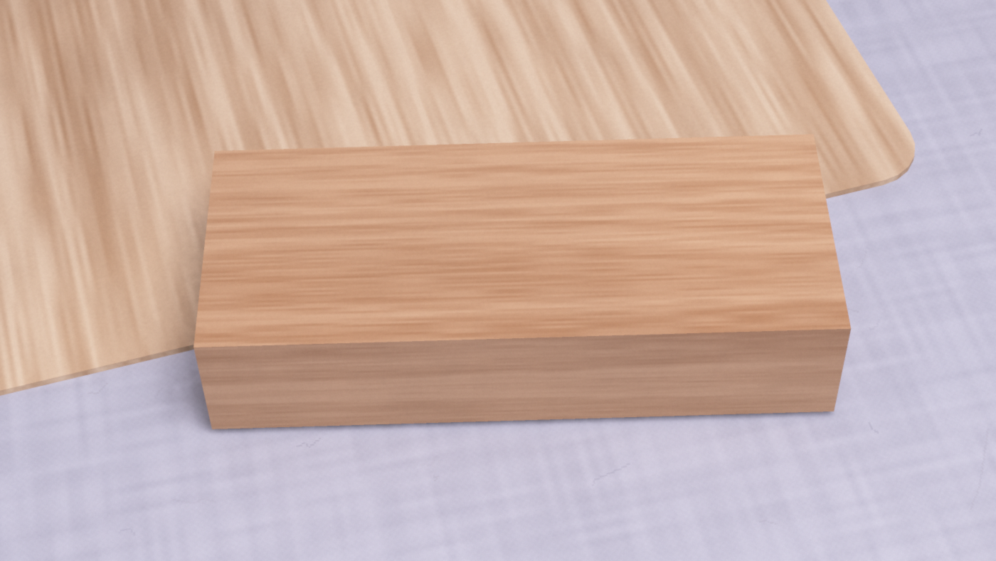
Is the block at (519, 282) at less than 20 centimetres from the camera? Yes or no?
No
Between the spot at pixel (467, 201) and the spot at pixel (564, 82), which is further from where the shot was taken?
The spot at pixel (564, 82)
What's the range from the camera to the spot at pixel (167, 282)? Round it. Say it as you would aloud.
Thirty-seven centimetres
